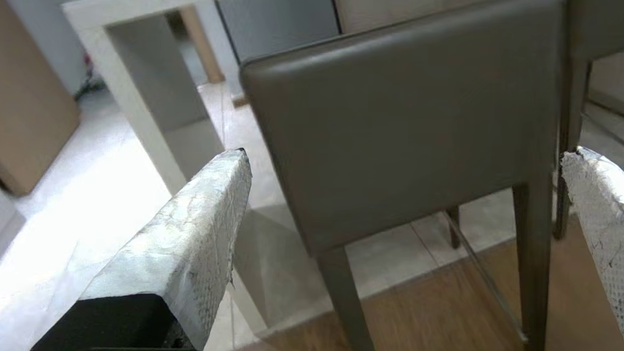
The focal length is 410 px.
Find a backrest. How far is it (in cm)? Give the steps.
Location: (406, 109)
Opposite edges: (272, 159), (558, 85)
Size in pixels = sqrt((558 - 272)^2 + (159 - 85)^2) = 295 px
Actual size: about 35.9 cm
Distance = focal length * actual size / size in pixels = 410 * 35.9 / 295 = 49.9 cm
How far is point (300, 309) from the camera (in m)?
1.134
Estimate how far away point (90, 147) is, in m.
2.341
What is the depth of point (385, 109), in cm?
44.8
